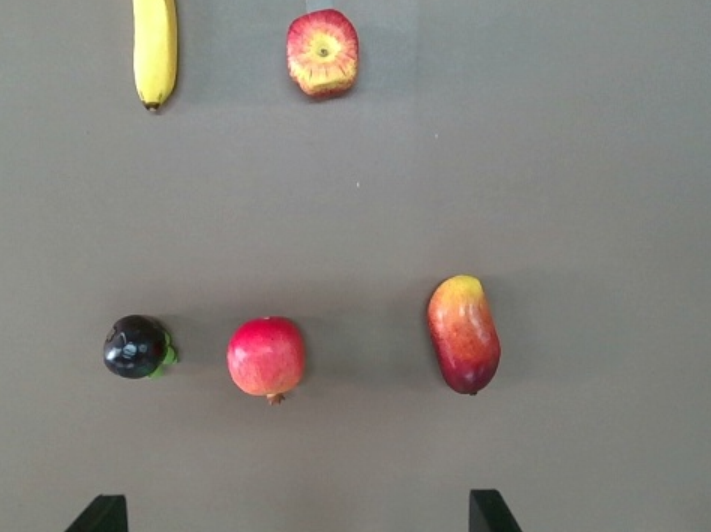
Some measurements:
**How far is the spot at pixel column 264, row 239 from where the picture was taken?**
I'd say 23.0 in.

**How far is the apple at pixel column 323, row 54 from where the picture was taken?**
I'd say 19.5 in.

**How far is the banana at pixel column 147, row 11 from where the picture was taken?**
I'd say 19.8 in.

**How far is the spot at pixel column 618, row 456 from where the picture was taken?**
I'd say 25.5 in.

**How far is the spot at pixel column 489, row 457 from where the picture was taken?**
I'd say 25.2 in.

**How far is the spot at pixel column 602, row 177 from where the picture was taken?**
I'd say 23.1 in.

